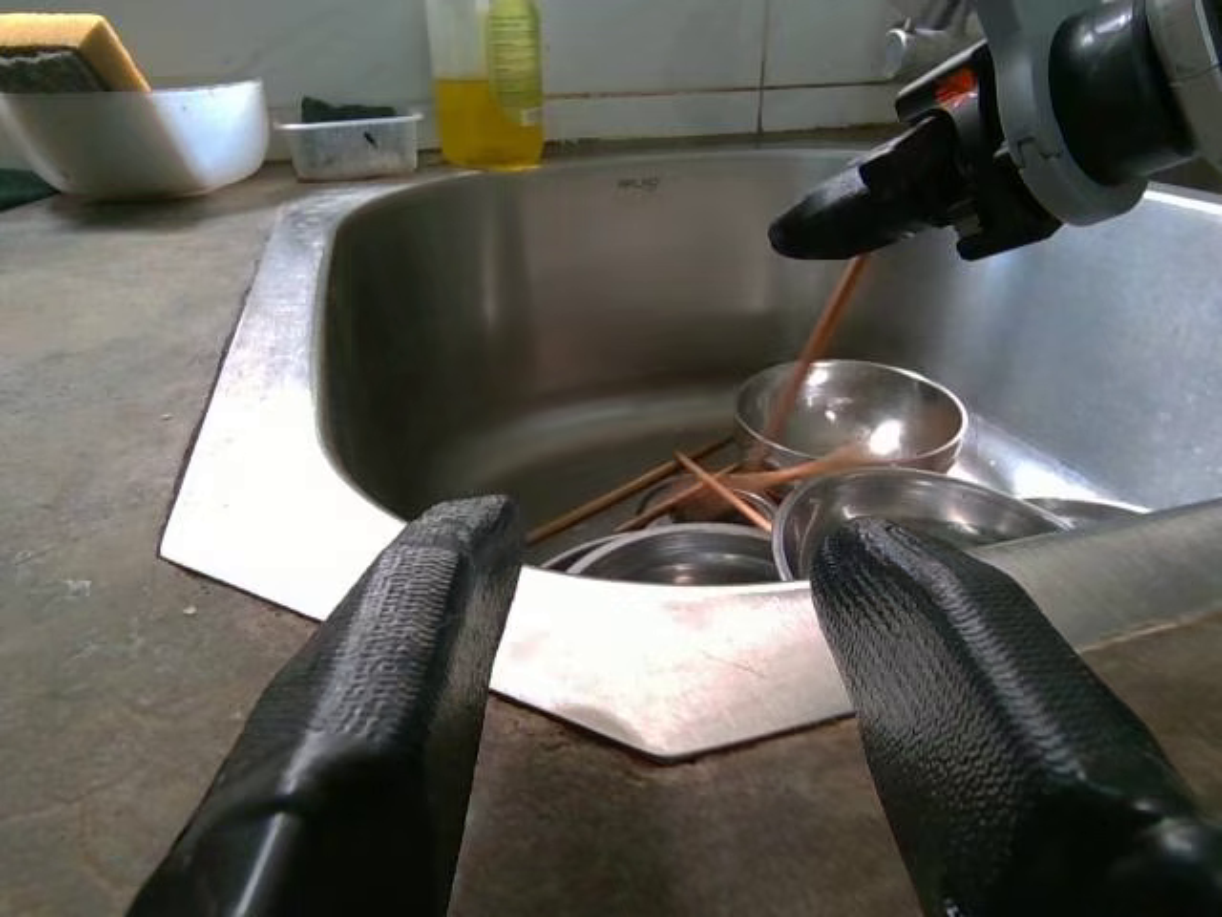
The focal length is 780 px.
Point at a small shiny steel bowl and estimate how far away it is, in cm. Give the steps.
Pixel: (905, 421)
Edge pixels: (738, 410), (967, 418)
Apparent span = sqrt((967 - 738)**2 + (418 - 410)**2) = 229 px
Actual span ~ 14.3 cm
Depth = focal length * actual span / apparent span = 780 * 14.3 / 229 = 48.7 cm
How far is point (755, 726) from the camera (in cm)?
10.5
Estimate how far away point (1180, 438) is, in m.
0.424
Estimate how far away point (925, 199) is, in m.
0.252
